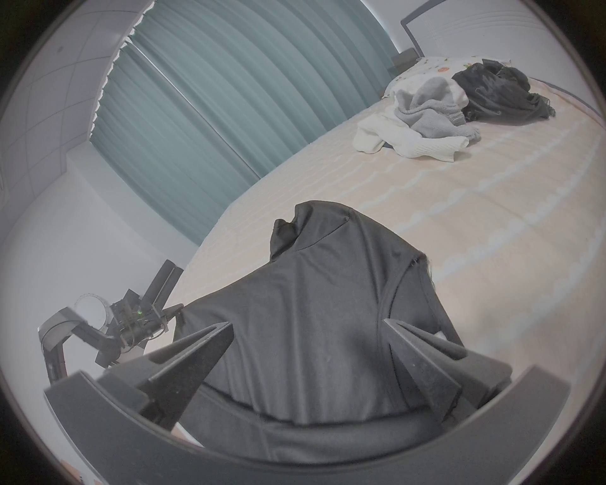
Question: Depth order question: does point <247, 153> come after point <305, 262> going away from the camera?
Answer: Yes

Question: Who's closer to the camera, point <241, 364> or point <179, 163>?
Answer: Point <241, 364>

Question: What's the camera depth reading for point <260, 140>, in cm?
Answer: 136.7 cm

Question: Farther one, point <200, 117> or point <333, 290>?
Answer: Point <200, 117>

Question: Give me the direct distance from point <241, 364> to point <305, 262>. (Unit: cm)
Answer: 18.3 cm

